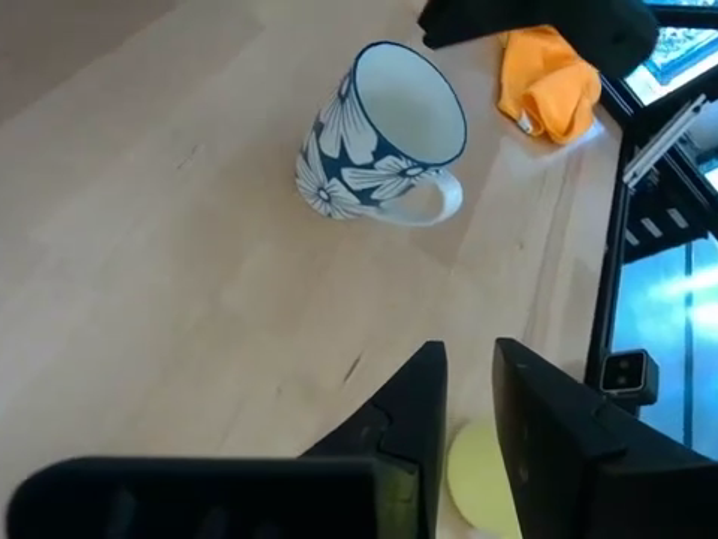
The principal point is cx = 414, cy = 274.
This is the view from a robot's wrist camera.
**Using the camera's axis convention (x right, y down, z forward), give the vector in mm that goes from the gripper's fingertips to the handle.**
[-27, -64, 235]

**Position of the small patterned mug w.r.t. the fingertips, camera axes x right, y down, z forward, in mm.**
[-26, -92, 160]

